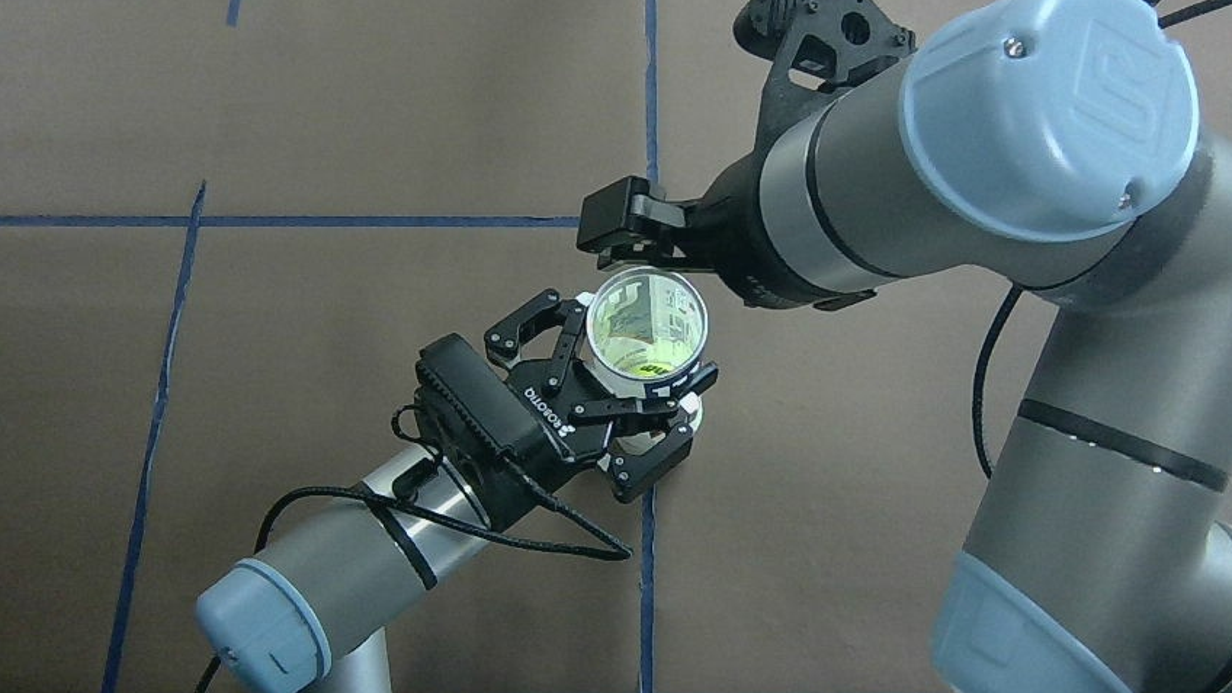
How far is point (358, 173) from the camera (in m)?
0.914
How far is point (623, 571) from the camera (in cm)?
78.8
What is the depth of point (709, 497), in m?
0.817
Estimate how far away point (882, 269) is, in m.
0.390
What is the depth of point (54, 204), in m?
0.895
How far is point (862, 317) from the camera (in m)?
0.868
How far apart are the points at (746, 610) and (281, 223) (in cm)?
52.0
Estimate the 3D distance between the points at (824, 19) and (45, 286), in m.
0.744
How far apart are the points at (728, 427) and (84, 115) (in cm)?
65.6
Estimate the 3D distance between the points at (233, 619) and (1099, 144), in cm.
46.8
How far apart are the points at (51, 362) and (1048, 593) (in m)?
0.824
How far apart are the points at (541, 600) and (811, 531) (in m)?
0.217
